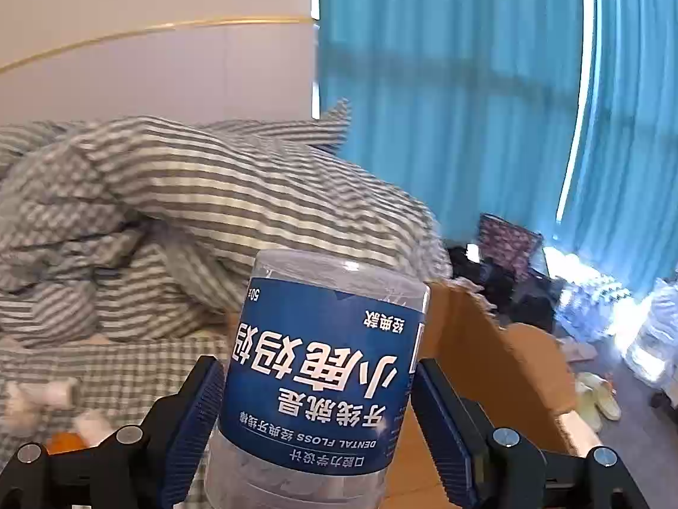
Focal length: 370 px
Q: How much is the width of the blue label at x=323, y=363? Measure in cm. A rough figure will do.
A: 5 centimeters
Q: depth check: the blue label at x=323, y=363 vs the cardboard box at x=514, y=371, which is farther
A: the cardboard box
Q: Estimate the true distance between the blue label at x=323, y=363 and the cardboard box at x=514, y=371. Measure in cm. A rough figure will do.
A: 27 centimeters
